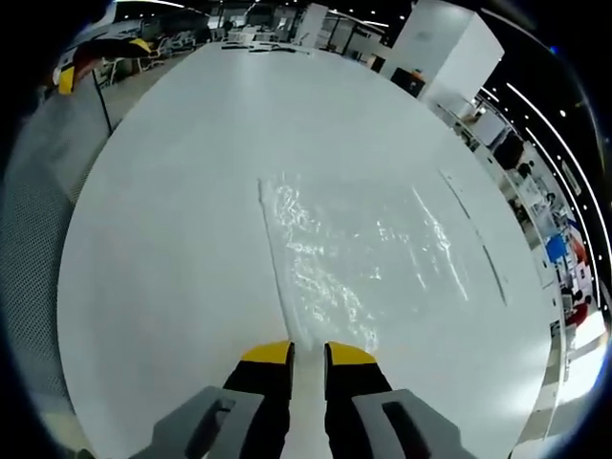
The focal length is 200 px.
Work out how far the surface at (352,269) is from the camera's viewpoint. Report lengths in cm. 16.2 cm.
i need the depth for the surface at (314,164)
Report lengths in cm. 21.2 cm.
Distance of the surface at (170,180) relative to the surface at (149,235)? Report lengths in cm. 6.2 cm.
The surface at (388,207) or the surface at (170,180): which one is nearer the camera? The surface at (170,180).
